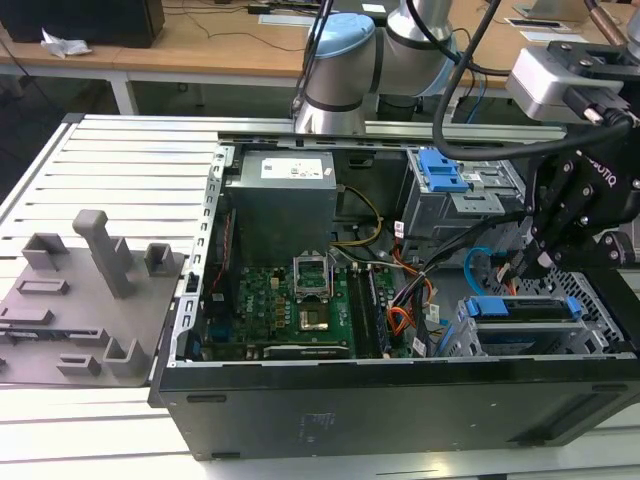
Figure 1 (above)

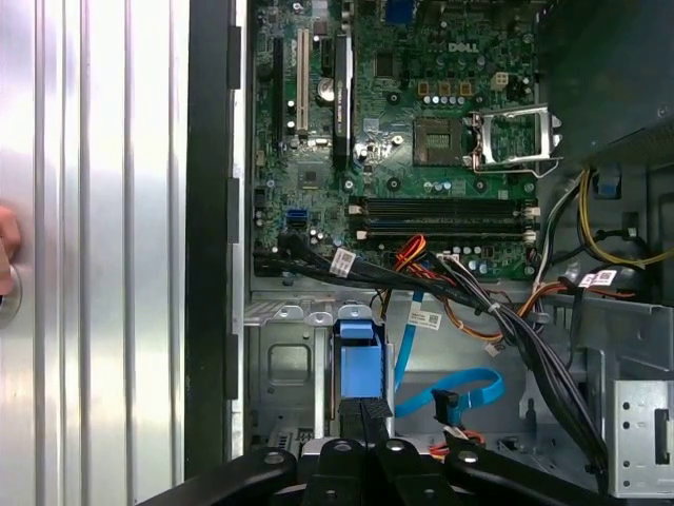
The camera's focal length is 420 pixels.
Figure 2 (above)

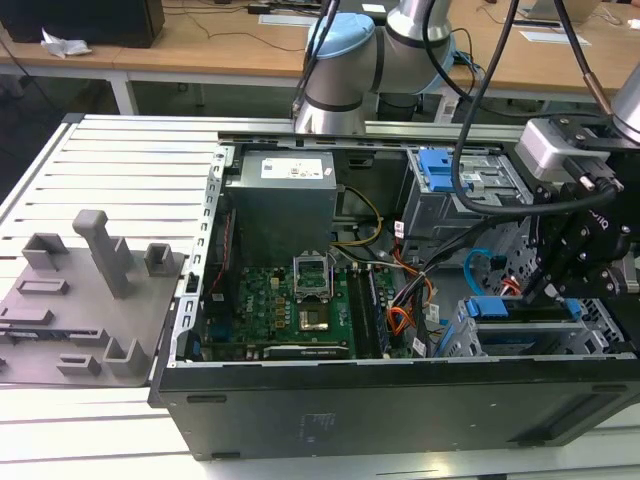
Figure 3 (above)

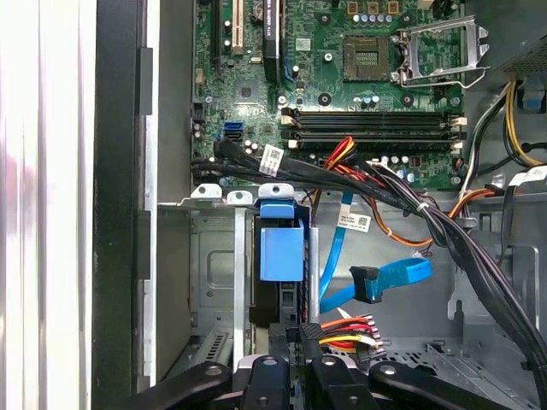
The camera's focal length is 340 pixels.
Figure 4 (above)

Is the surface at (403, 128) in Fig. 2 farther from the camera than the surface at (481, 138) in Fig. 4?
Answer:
yep
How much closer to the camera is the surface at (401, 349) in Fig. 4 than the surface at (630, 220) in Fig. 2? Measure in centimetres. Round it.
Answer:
6 cm
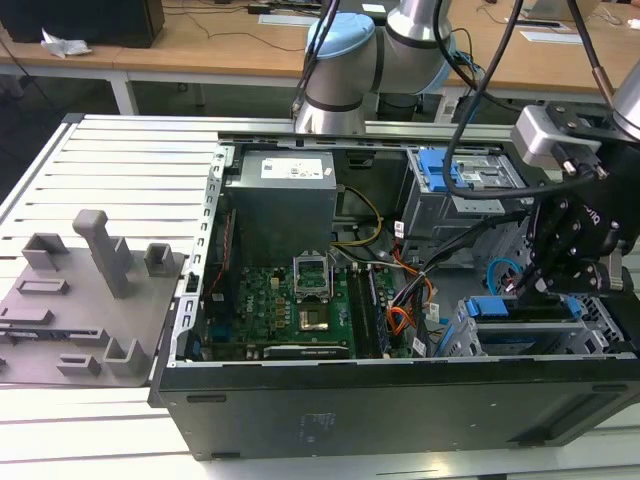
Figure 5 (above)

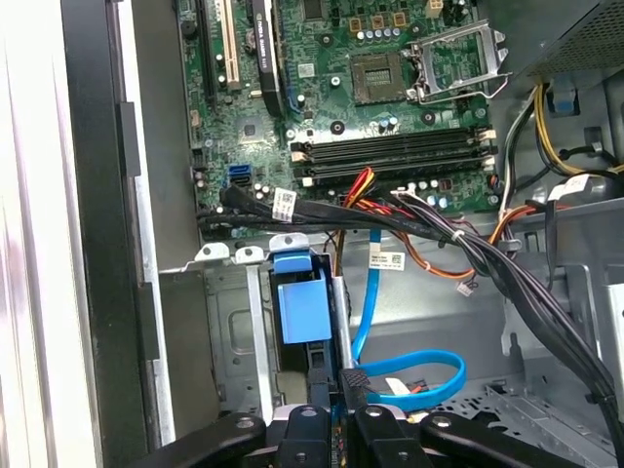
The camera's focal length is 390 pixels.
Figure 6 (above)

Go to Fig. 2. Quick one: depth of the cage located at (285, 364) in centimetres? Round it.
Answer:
37 cm
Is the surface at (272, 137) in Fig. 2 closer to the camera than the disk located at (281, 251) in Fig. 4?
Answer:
nope
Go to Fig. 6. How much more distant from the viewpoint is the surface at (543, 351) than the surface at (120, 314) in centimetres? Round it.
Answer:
11 cm
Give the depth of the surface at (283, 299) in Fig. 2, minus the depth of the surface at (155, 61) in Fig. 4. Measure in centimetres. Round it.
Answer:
21 cm
